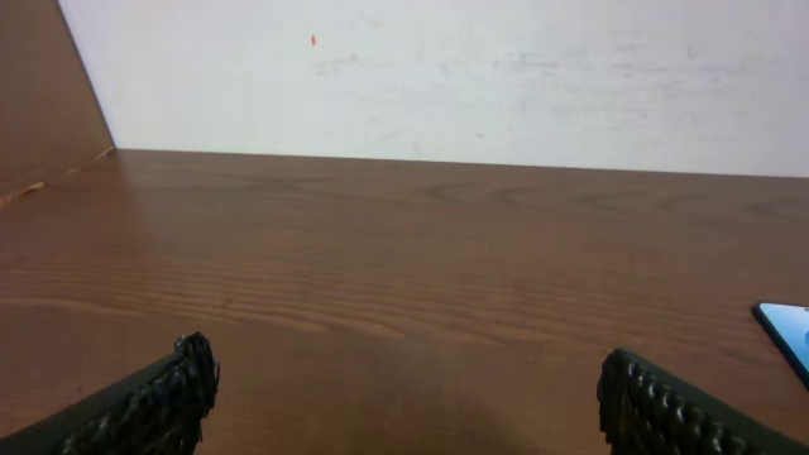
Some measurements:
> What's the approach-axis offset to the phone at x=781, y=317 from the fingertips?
about 7.5 in
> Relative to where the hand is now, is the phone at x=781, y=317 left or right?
right
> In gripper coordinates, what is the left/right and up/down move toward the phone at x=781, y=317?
right: 11.8 in; down: 5.3 in
